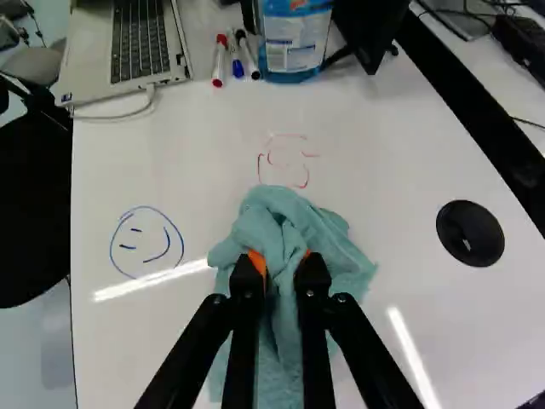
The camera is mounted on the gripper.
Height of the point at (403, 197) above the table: 0.0 cm
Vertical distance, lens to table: 25.8 cm
